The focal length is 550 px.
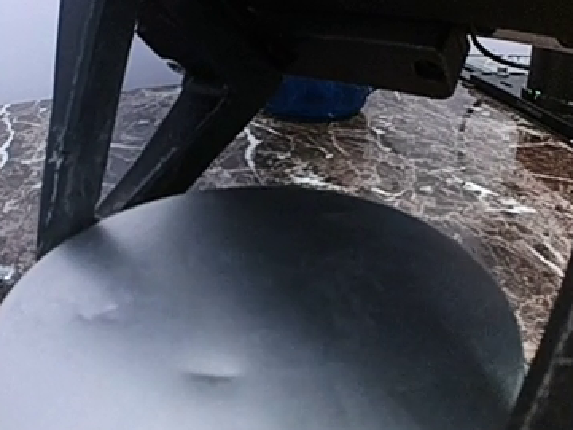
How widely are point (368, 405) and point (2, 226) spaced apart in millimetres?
232

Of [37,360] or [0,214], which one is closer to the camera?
[37,360]

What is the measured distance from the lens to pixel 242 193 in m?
0.108

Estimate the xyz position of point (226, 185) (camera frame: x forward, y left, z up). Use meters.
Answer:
(0.283, 0.031, 0.015)

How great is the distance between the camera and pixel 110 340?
75mm

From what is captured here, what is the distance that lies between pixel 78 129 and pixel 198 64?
41 mm

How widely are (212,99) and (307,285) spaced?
2.70 inches

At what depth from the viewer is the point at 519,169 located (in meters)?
0.309

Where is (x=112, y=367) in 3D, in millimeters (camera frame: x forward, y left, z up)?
(70, 24, -21)

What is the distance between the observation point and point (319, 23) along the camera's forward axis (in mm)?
124

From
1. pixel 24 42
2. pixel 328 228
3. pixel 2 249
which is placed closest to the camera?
pixel 328 228

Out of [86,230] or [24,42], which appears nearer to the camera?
[86,230]

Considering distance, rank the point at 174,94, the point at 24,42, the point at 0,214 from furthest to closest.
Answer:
the point at 24,42 → the point at 174,94 → the point at 0,214

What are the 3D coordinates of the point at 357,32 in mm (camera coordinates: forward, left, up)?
(119, -16, 41)

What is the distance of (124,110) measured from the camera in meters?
0.399

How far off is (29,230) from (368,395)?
0.714ft

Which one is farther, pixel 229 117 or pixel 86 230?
pixel 229 117

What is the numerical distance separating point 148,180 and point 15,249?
0.459 feet

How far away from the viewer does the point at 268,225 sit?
9.9 centimetres

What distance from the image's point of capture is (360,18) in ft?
0.391

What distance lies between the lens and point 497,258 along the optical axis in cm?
22.2

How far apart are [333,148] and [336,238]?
9.44 inches

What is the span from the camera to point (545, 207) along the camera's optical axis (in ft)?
0.869
